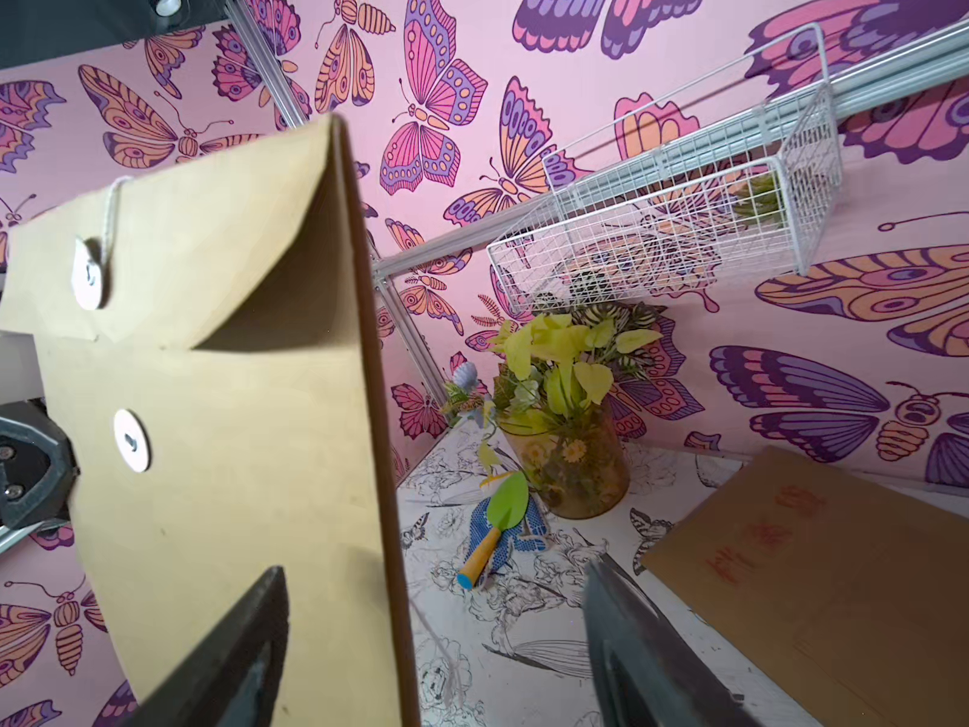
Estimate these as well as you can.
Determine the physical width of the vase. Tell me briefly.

The vase is approximately 13.9 centimeters in width.

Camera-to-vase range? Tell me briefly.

The vase is at a depth of 56.0 centimeters.

